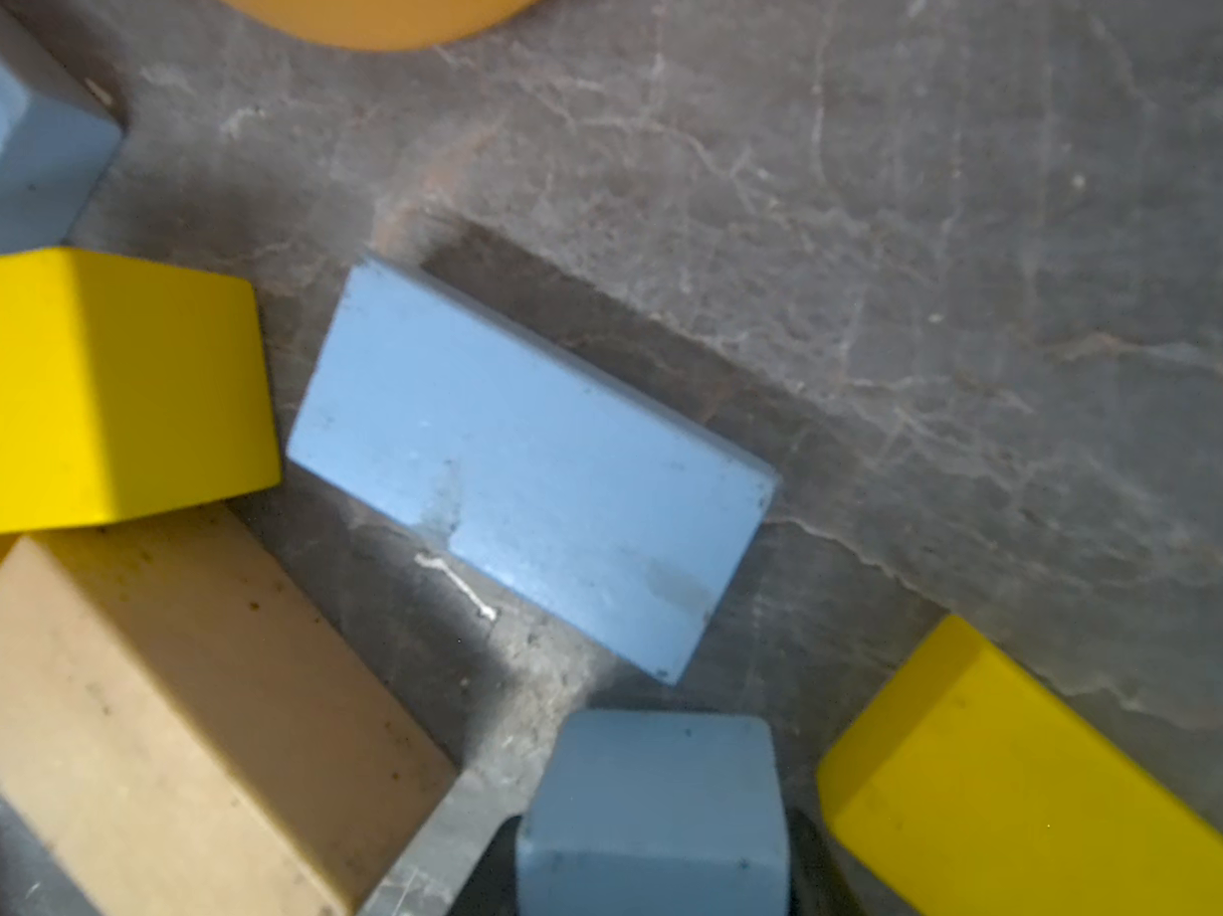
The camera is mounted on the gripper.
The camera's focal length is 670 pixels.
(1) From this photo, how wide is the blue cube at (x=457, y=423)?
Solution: 2.9cm
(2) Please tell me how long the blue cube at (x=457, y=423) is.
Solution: 5.9cm
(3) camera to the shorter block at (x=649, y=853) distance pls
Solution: 7.2cm
